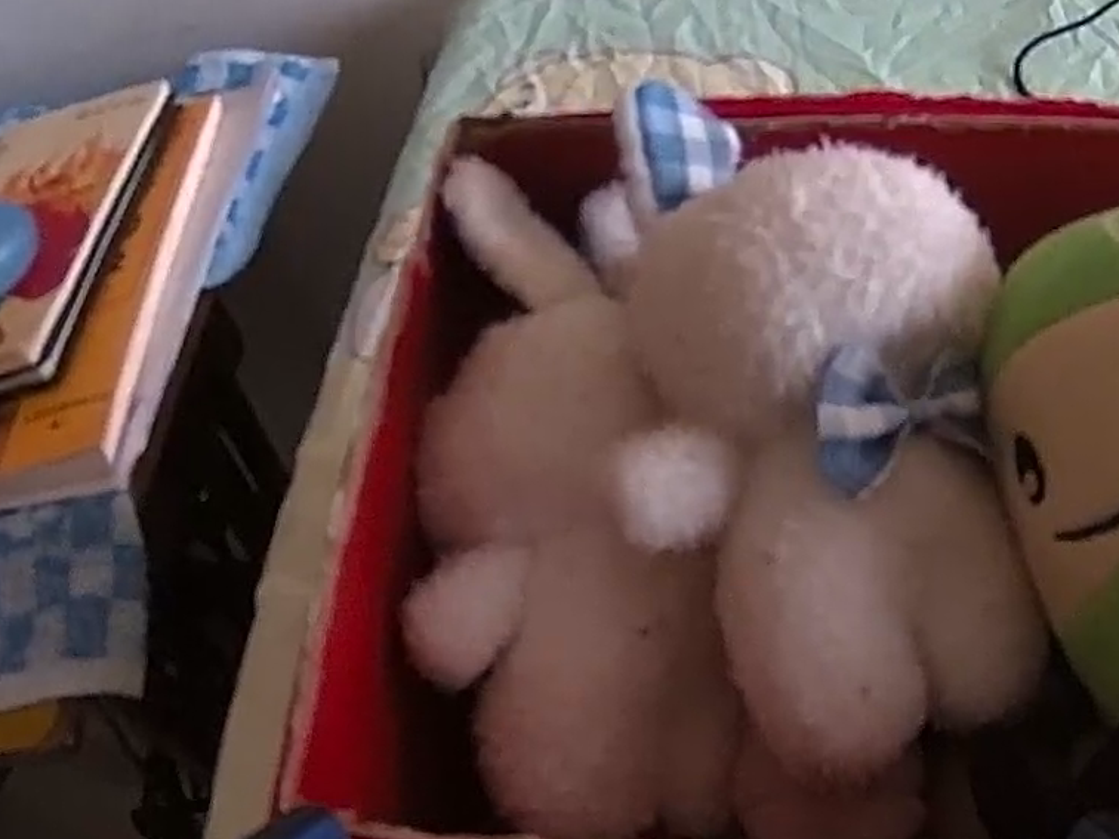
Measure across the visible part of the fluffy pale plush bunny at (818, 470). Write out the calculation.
True size ≈ 12.2 cm
Edges: (777, 152), (859, 785)
Size in the image = √((859 − 777)² + (785 − 152)²) = 638 px
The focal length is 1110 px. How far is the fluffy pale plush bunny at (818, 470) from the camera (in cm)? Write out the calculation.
Depth = focal length × true size / size in the image = 1110 × 12.2 / 638 = 21.2 cm
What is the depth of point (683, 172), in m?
0.243
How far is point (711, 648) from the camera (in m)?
0.224
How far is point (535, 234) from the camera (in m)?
0.253
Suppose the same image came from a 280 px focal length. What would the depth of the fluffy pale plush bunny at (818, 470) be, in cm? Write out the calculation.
Depth = focal length × true size / size in the image = 280 × 12.2 / 638 = 5.4 cm
